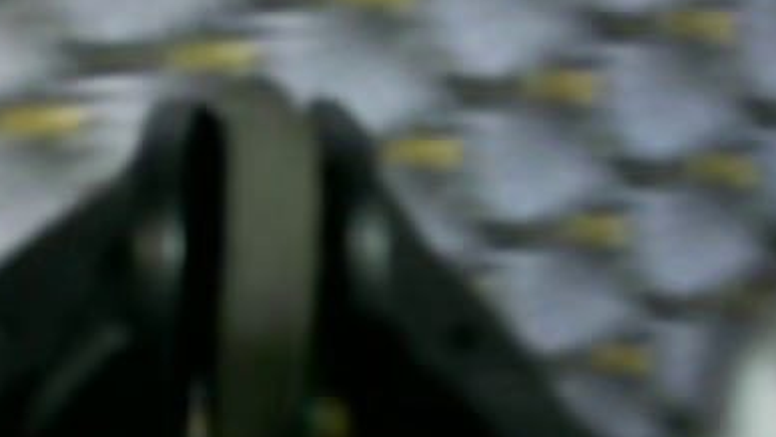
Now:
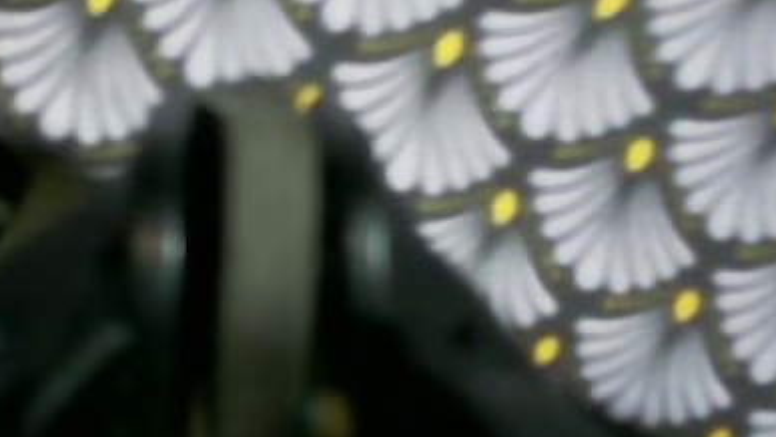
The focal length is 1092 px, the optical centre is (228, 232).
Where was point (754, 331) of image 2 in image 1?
hidden
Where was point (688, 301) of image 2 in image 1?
out of view
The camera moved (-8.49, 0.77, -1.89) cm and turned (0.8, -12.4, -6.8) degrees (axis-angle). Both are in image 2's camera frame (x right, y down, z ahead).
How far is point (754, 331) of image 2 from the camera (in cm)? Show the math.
In image 1: hidden, so can't triangulate
Depth ≈ 19.7 cm
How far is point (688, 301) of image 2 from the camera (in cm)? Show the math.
In image 1: out of view, so can't triangulate
Depth ≈ 19.5 cm
